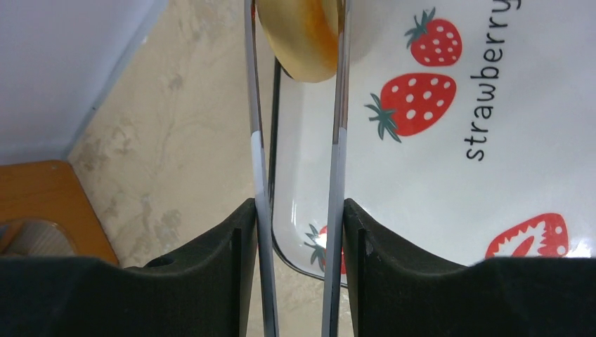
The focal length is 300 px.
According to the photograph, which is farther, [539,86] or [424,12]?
[424,12]

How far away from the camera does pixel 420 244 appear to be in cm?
24.1

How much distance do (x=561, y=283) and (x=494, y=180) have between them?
208mm

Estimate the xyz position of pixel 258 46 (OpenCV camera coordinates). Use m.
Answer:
(-0.041, -0.117, 0.280)

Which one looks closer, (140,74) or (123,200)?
(140,74)

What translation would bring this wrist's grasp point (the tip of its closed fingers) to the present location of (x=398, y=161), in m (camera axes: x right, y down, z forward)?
(0.076, -0.024, 0.090)

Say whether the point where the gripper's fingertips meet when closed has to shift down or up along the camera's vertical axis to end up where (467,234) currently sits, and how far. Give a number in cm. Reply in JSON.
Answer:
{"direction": "down", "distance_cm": 3.1}

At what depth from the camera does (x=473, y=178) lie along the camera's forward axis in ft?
0.714

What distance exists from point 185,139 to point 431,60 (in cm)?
26.0

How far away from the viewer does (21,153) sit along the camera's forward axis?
414mm

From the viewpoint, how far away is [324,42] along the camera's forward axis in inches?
6.81

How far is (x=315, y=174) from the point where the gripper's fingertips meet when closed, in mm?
123

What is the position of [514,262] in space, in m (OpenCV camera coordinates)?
(0.024, 0.010, 0.034)

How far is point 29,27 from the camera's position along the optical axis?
0.939ft

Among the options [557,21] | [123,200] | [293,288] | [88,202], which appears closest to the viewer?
[557,21]

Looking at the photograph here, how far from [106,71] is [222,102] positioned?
195mm

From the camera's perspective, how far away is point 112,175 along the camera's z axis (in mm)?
411

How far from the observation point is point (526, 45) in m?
0.193

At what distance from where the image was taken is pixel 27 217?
382 mm

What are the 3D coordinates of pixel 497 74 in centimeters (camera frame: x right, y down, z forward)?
(13.0, -6.6, 20.2)

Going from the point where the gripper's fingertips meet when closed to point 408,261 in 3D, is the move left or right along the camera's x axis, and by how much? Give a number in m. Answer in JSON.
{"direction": "right", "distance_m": 0.027}

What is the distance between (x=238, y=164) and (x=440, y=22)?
215 millimetres

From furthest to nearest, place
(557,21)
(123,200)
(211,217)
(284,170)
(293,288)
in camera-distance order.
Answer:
(123,200)
(211,217)
(293,288)
(284,170)
(557,21)

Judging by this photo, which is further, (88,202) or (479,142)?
(88,202)

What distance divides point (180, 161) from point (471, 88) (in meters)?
0.299

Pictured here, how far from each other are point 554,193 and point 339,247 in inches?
6.47

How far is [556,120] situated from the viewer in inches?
7.53
